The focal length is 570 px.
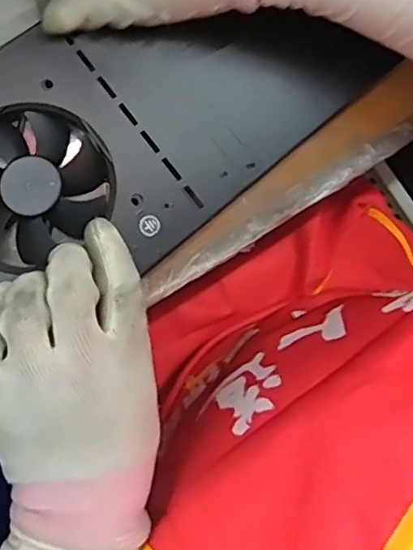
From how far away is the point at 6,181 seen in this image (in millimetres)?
300

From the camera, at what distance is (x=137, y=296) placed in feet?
0.954

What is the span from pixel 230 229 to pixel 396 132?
5.02 inches

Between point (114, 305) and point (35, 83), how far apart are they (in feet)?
0.429

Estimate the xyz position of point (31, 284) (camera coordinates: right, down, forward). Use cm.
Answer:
(-8.4, 0.3, 26.9)

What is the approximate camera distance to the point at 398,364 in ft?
0.941

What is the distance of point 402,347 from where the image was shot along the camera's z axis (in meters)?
0.299

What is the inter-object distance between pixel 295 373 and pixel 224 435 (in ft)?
0.162

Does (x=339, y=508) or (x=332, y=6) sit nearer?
(x=339, y=508)

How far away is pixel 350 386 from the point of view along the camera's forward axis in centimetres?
29.6

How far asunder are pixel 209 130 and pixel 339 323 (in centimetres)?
13.2

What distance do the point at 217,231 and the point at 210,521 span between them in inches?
5.73

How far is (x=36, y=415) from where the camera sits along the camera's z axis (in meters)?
0.261

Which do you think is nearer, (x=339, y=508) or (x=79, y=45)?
(x=339, y=508)

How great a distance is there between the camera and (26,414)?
0.262 meters

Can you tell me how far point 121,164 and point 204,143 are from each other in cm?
5.0

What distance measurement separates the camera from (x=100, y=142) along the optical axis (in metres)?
0.309

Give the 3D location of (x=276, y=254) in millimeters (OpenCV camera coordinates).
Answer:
(55, -23, 496)

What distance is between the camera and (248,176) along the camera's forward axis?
1.089 feet

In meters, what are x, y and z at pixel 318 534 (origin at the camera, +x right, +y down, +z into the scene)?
(0.038, 0.090, 0.250)
